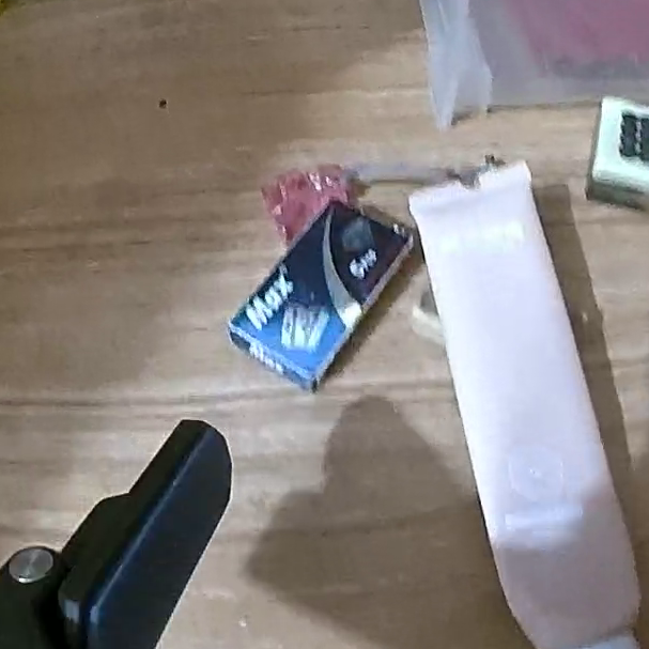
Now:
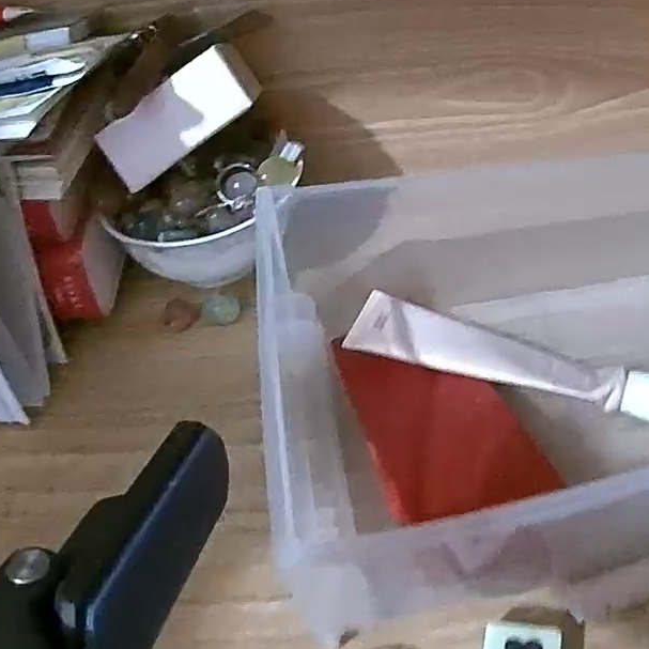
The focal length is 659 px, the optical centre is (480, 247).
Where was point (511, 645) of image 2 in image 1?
[627, 116]
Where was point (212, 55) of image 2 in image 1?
out of view
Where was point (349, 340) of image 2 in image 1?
out of view
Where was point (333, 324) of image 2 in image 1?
out of view
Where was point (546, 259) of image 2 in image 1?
out of view
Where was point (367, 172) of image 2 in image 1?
out of view
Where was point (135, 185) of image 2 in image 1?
out of view
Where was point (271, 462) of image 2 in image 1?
out of view
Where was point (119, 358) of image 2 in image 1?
out of view
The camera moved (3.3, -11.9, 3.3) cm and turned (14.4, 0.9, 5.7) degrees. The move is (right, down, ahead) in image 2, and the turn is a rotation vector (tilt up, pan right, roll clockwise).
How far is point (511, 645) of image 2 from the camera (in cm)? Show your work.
In image 1: (627, 116)
Lens distortion: too large to triangulate
Estimated depth ≈ 17.9 cm
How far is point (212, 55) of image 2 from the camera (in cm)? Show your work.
In image 1: out of view, so can't triangulate
Estimated depth ≈ 26.5 cm
